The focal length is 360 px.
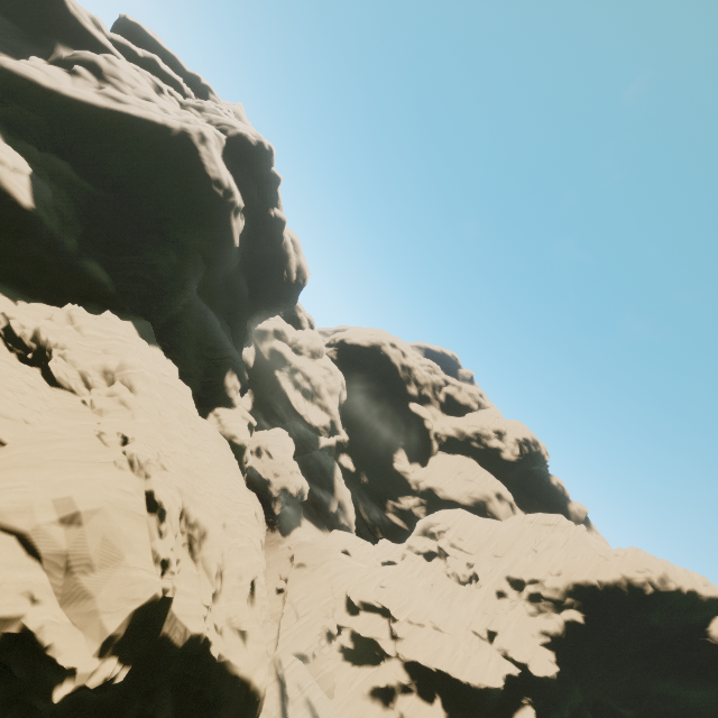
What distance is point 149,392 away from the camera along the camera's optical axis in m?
24.1

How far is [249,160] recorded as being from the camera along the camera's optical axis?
174 ft

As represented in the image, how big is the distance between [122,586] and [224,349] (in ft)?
126

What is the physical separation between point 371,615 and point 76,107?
2394 inches

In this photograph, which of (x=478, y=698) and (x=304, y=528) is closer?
(x=478, y=698)

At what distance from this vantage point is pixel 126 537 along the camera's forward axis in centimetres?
1544

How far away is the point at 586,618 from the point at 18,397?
53.4 metres

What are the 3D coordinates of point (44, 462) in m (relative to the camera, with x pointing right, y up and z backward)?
(-12.63, -4.17, -14.41)

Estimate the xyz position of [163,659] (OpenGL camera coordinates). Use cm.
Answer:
(-914, -1402, -1677)

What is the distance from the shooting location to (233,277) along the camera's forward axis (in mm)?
54406

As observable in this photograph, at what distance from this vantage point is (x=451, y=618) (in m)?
42.8

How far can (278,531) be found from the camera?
58.5 metres

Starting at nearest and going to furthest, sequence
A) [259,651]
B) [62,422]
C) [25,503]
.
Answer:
1. [25,503]
2. [62,422]
3. [259,651]

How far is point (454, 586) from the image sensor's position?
5194 centimetres

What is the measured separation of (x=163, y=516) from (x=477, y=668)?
118 ft

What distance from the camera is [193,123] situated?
4128cm

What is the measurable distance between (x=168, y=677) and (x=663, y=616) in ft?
162

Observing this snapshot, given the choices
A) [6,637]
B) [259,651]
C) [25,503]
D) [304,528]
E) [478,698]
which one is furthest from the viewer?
[304,528]

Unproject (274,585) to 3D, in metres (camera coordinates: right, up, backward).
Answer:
(-11.13, -29.71, -47.19)

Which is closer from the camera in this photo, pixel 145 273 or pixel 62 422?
pixel 62 422

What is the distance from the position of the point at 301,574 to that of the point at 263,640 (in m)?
24.4

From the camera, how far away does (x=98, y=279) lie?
31734 millimetres
